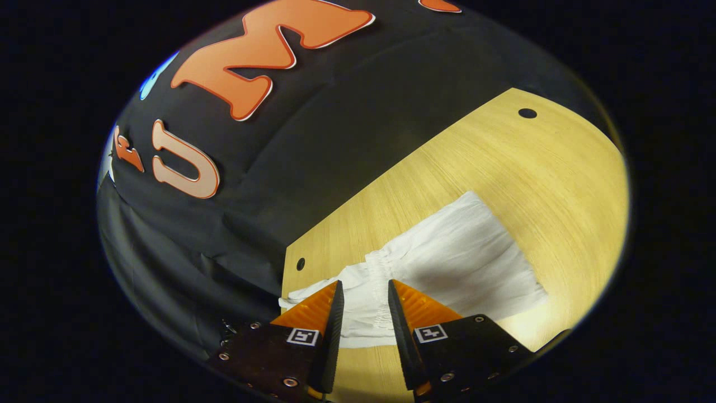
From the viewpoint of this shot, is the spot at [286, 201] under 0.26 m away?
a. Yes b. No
b. No

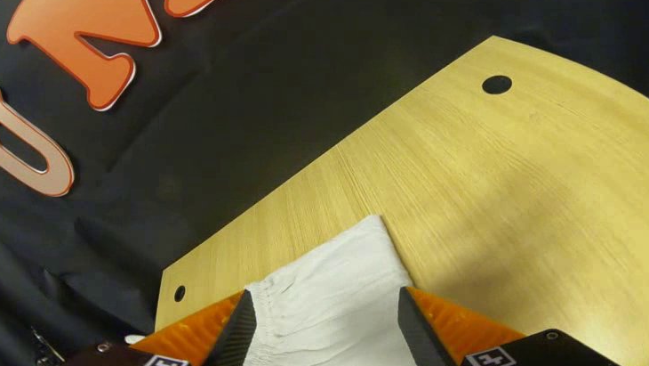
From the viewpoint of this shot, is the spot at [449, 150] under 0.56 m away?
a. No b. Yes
b. Yes

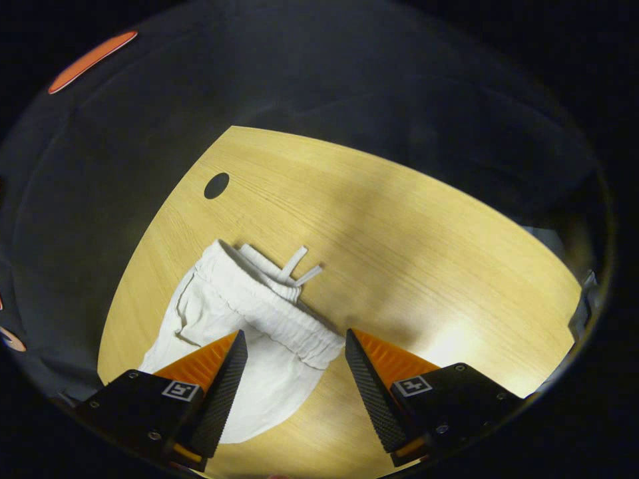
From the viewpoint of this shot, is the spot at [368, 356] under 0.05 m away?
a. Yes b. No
b. No

